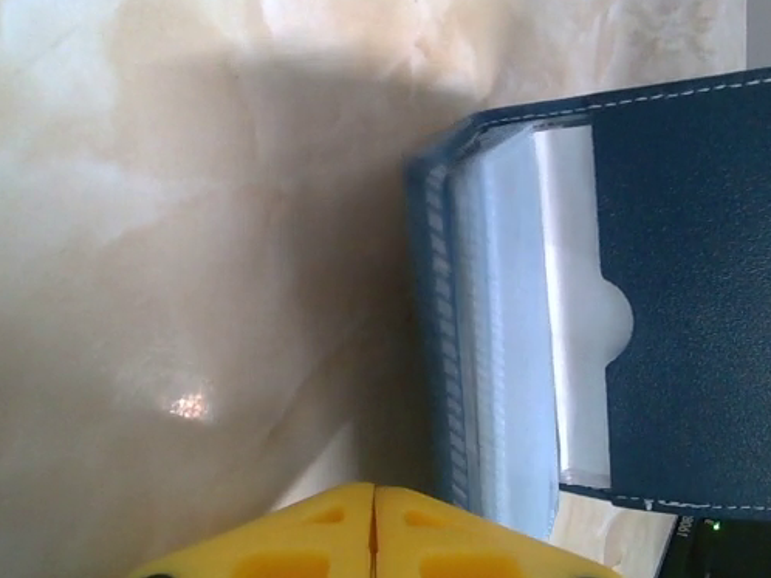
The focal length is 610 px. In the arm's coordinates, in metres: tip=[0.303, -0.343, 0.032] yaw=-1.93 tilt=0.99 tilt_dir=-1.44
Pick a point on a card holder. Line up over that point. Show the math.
Card holder: at (737, 217)
Where the gripper would land: (301, 490)
Offset right in the image ≈ 0.061 m
Offset up in the image ≈ 0.048 m
Image right, in the arm's axes = (cos(yaw), sin(yaw)) = (cos(-1.93), sin(-1.93)) = (-0.352, -0.936)
Image up, in the arm's axes = (-sin(yaw), cos(yaw)) = (0.936, -0.352)
Move = offset right × image right + offset up × image up = 0.061 × (-0.352, -0.936) + 0.048 × (0.936, -0.352) = (0.023, -0.074) m
Target = tip + move = (0.303, -0.343) + (0.023, -0.074) = (0.326, -0.417) m
Length of the move = √(0.023² + (-0.074)²) = 0.077 m
Lined up already (within 0.02 m)? 0.077 ≥ 0.02, so no
